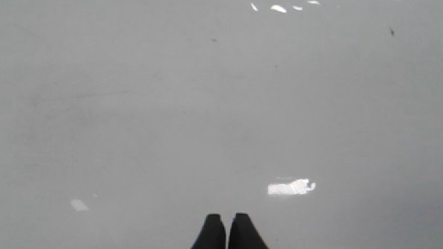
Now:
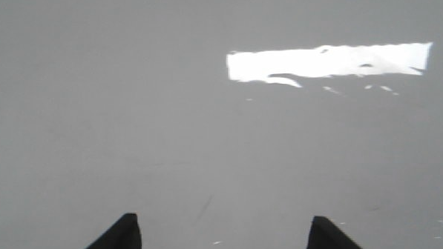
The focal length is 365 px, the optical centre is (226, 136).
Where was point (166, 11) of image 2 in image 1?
out of view
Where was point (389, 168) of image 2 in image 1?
out of view
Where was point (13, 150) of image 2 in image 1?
out of view
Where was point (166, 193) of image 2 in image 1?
out of view
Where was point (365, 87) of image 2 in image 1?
out of view
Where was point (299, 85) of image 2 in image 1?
out of view
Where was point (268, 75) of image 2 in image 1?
out of view
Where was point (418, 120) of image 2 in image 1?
out of view
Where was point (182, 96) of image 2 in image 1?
out of view
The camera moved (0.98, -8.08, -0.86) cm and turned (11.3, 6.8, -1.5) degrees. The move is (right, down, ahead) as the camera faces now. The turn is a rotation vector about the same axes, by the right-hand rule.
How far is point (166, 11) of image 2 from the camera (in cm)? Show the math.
Match in image 1: out of view, so can't triangulate
Depth by eye ≈ 19.2 cm
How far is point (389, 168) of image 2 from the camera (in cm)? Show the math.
Match in image 1: out of view, so can't triangulate
Depth by eye ≈ 18.4 cm
